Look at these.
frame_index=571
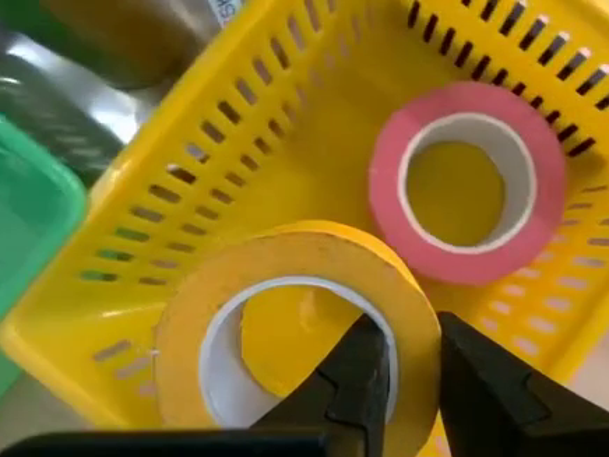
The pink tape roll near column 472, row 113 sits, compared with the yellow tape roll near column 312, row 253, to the right in the photo.
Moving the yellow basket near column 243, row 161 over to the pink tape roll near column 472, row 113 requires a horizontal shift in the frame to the right.
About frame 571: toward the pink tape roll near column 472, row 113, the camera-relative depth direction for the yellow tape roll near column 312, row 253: farther
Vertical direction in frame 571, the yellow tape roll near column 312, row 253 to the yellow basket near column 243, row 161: up.
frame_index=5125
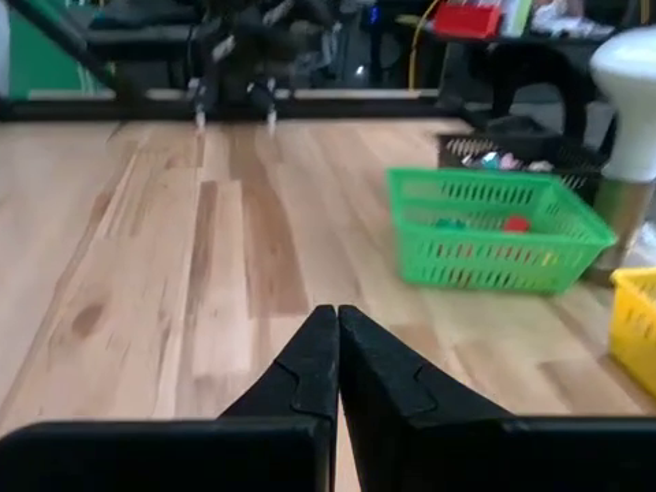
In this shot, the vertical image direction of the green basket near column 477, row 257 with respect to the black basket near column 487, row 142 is down.
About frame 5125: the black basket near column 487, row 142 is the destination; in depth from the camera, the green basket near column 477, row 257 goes farther
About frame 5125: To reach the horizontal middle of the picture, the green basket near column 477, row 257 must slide left.
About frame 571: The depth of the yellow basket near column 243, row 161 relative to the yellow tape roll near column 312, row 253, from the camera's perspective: farther.
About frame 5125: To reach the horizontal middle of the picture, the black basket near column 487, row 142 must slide left.
